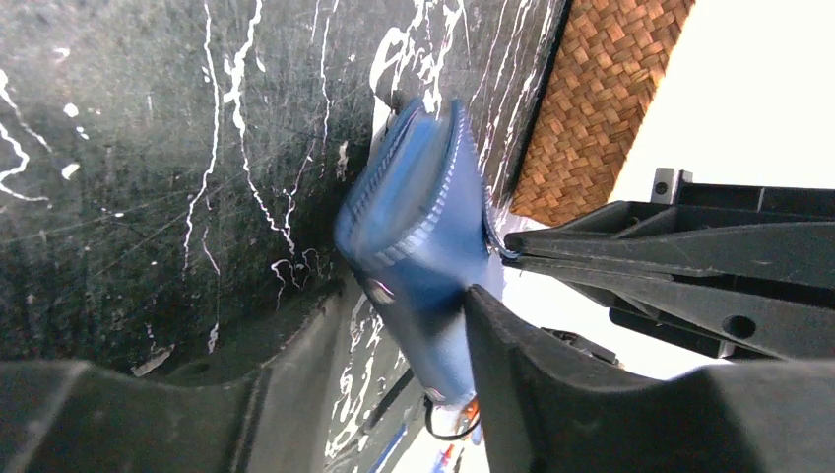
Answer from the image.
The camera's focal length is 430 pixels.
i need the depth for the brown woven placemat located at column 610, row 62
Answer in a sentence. The brown woven placemat located at column 610, row 62 lies at roughly 30.8 cm from the camera.
